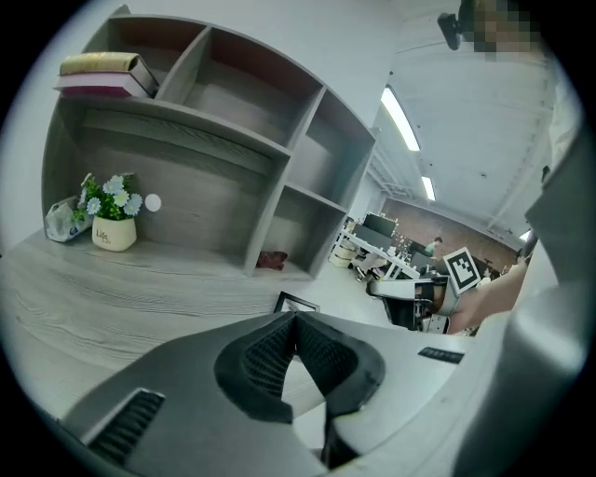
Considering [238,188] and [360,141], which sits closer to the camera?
[238,188]

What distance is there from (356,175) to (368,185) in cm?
482.7

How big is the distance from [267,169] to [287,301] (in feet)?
1.254

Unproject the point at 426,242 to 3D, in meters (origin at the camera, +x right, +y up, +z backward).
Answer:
(4.610, -0.204, -4.047)

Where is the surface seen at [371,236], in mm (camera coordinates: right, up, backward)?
(1401, 18, -2534)

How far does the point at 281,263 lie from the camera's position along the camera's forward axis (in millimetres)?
502

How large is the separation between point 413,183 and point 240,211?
5.006 metres

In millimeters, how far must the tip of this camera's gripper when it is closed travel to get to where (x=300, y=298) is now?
299

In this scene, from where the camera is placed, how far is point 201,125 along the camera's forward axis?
225mm

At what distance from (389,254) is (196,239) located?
103.73 inches

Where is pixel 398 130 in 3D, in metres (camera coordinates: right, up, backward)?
(1.875, 2.006, -1.931)

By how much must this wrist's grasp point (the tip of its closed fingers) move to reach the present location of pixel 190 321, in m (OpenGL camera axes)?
(-0.196, -0.095, -0.076)

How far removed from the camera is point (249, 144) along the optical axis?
30.8 centimetres

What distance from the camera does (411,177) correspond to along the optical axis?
3229mm

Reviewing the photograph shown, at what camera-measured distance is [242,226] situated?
1.466ft

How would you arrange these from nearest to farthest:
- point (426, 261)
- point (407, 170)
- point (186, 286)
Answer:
1. point (186, 286)
2. point (426, 261)
3. point (407, 170)

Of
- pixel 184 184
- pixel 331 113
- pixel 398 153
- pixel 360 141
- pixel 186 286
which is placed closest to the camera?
pixel 186 286

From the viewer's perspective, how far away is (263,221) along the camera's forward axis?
352 mm

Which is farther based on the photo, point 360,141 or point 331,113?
point 360,141

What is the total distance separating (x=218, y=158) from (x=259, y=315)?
16.31 inches

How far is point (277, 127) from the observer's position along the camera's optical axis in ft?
1.185

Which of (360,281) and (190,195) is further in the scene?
(360,281)

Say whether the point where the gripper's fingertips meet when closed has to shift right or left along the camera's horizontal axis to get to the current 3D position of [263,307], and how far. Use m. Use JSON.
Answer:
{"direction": "left", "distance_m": 0.089}

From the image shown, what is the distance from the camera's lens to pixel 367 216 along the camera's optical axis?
2.737 m

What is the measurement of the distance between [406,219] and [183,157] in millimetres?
6368

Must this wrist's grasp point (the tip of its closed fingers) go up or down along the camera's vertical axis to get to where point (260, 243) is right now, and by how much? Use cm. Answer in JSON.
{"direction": "up", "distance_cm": 3.6}

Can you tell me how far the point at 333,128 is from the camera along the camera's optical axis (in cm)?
43.2
